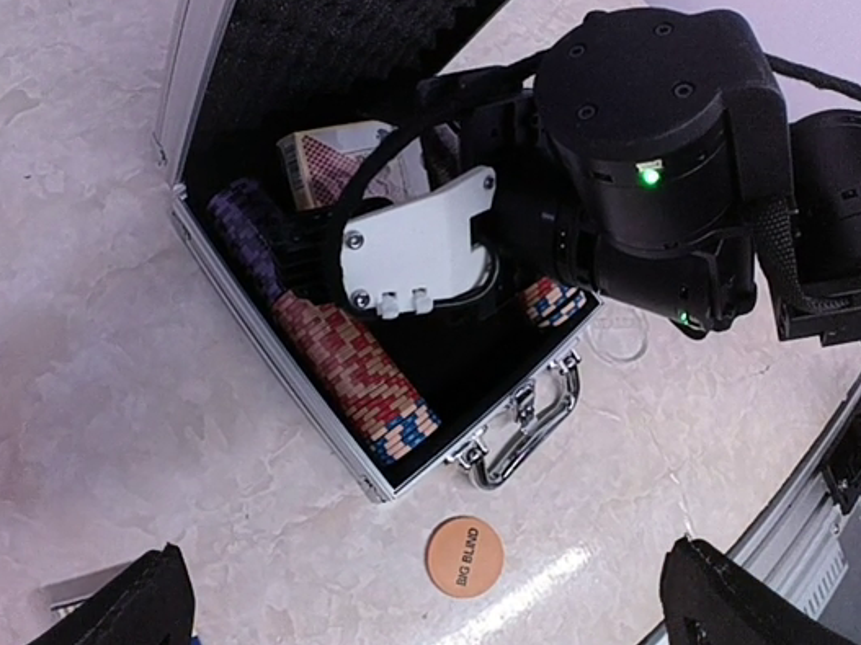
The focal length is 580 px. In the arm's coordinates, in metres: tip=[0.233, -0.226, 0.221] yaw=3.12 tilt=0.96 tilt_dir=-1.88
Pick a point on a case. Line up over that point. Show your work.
Case: at (312, 12)
Where the gripper would land: (270, 565)
Gap right in the image ≈ -0.025 m (measured in the arm's xy plane; from this camera angle, the point appears right of the landing spot)
Gap up in the image ≈ 0.225 m
Image right, in the arm's axes = (cos(yaw), sin(yaw)) = (cos(3.12), sin(3.12)) = (-1.000, 0.022)
Image up, in the arm's axes = (-sin(yaw), cos(yaw)) = (-0.022, -1.000)
Move = gap right × image right + gap up × image up = -0.025 × (-1.000, 0.022) + 0.225 × (-0.022, -1.000) = (0.020, -0.226) m
New position = tip + move = (0.233, -0.226) + (0.020, -0.226) = (0.253, -0.452) m
Distance to move = √(0.020² + (-0.226)²) = 0.227 m
Already lined up (within 0.02 m)? 0.227 ≥ 0.02, so no
